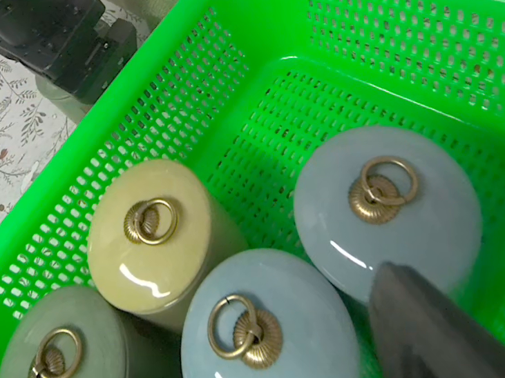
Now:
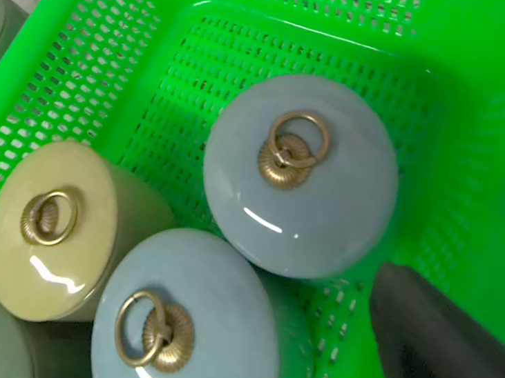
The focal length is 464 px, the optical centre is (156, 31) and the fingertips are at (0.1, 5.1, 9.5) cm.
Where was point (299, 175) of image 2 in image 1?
[388, 212]
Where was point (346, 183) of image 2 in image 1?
[430, 230]
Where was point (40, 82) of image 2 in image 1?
[141, 107]
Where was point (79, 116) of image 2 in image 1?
[168, 145]
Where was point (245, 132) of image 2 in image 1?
[336, 169]
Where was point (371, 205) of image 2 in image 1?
[453, 254]
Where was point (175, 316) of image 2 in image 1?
[265, 321]
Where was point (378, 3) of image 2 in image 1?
[465, 76]
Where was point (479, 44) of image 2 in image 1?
out of view
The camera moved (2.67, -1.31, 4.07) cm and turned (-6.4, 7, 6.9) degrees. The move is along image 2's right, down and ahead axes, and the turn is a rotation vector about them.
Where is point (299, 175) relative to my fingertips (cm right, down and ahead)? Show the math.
Same point in image 1: (388, 212)
Lens distortion: small
With the camera's turn undone = (388, 212) rotated by (6.4, -7, -6.9) degrees = (330, 124)
Shift in y = 124 - 175 = -51 px
Pixels from centre = 124 - 31 = 93 px
Depth = (focal length * move down - pixels from centre * move ahead) / shift = (464 * (-1.31) - 93 * 4.07) / (-51) = (-607.84 - 378.51) / (-51) = -986.35 / (-51) = 19.3 cm
Right of the camera ~ 6.0 cm
Down from the camera ~ 5.6 cm
From the fingertips = (right, down, depth) - fingertips = (6.0, 5.6, 19.3) - (0.1, 5.1, 9.5) = (5.9, 0.5, 9.8) cm
Would the fingertips close on that exact spot? no
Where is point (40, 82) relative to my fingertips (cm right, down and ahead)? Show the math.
Same point in image 1: (141, 107)
Lens distortion: small
With the camera's turn undone = (141, 107) rotated by (6.4, -7, -6.9) degrees = (91, 60)
Shift in x = 91 - 40 = 51 px
Pixels from centre = 91 - 156 = -65 px
Depth = (focal length * move right - pixels from centre * move ahead) / shift = (464 * 2.67 - (-65) * 4.07) / 51 = (1238.88 - (-264.55)) / 51 = 1503.43 / 51 = 29.5 cm
Right of the camera ~ -7.4 cm
Down from the camera ~ 3.0 cm
From the fingertips = (right, down, depth) - fingertips = (-7.4, 3.0, 29.5) - (0.1, 5.1, 9.5) = (-7.5, -2.1, 20.0) cm
Would the fingertips close on that exact spot? no
